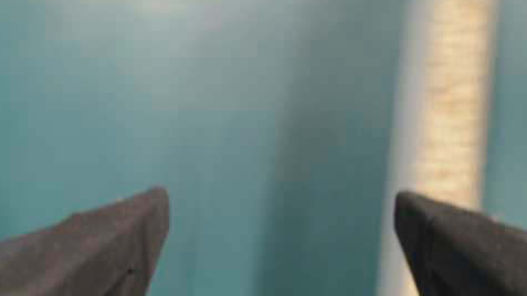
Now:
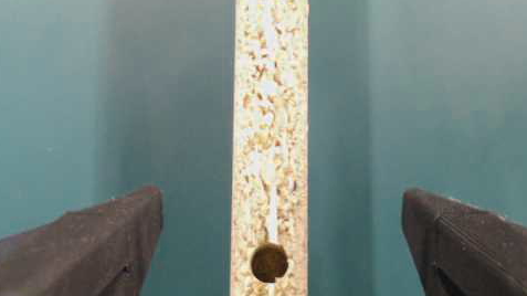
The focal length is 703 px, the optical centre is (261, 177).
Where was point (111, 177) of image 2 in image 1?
[277, 231]
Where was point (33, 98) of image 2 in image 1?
[221, 161]
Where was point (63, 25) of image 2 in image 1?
[250, 106]
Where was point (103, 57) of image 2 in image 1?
[279, 135]
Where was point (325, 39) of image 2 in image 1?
hidden
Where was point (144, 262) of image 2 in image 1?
on the gripper
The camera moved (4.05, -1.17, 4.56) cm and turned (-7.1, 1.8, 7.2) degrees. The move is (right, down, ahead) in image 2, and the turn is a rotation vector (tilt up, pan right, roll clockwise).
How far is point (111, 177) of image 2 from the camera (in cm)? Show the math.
In image 1: (277, 231)
Lens distortion: small
With the camera's turn undone = (277, 231) rotated by (7.1, -1.8, -7.2) degrees = (256, 143)
Parallax in x = 256 - 111 = 145 px
Pixels from centre = 256 - 261 = -5 px
Depth = (focal length * move right - pixels from centre * move ahead) / parallax = (703 * 4.05 - (-5) * 4.56) / 145 = (2847.15 - (-22.8)) / 145 = 2869.95 / 145 = 19.8 cm
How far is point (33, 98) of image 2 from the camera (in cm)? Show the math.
In image 1: (221, 161)
Lens distortion: small
With the camera's turn undone = (221, 161) rotated by (7.1, -1.8, -7.2) degrees = (191, 80)
Parallax in x = 191 - 33 = 158 px
Pixels from centre = 191 - 261 = -70 px
Depth = (focal length * move right - pixels from centre * move ahead) / parallax = (703 * 4.05 - (-70) * 4.56) / 158 = (2847.15 - (-319.2)) / 158 = 3166.35 / 158 = 20.0 cm
